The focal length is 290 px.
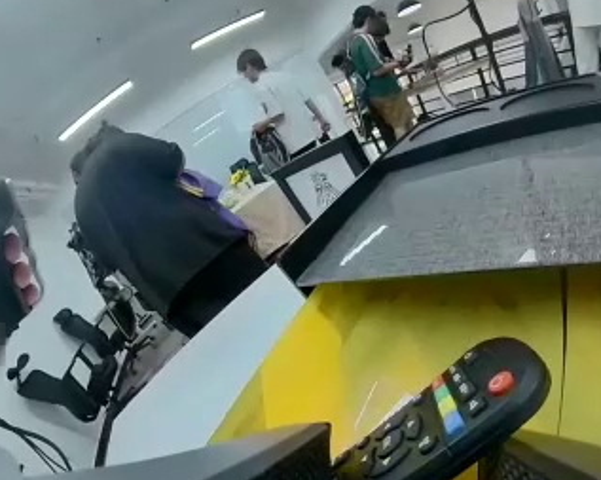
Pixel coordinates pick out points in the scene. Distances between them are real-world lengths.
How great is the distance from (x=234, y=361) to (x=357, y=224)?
19.6cm

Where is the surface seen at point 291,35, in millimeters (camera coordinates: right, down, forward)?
(-414, -4127, 5522)

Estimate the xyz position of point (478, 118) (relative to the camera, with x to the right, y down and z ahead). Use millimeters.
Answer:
(141, -110, 206)

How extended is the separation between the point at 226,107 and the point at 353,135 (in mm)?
6011

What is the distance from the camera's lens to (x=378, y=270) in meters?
0.13

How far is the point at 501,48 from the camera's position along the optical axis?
109.09 inches

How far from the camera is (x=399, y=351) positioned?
152 mm

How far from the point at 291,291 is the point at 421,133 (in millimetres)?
222

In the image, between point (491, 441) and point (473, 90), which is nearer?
point (491, 441)

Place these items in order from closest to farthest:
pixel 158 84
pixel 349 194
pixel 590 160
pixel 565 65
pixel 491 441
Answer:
pixel 491 441, pixel 590 160, pixel 349 194, pixel 565 65, pixel 158 84

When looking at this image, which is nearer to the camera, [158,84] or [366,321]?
[366,321]

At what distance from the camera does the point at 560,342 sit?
3.42 inches

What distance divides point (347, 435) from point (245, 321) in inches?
9.12

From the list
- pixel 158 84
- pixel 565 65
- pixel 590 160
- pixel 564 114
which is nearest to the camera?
pixel 590 160

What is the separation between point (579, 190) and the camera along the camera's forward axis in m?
0.08

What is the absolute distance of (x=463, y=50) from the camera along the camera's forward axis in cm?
314.9

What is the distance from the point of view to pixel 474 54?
3024mm

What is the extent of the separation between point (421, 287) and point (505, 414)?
0.434 feet

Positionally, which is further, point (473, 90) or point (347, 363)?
point (473, 90)

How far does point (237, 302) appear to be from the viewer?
410mm

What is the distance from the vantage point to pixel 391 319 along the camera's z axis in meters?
0.17

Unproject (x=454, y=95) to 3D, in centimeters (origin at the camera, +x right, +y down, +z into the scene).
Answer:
(214.4, -228.7, 378.1)

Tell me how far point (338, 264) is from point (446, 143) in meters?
0.13
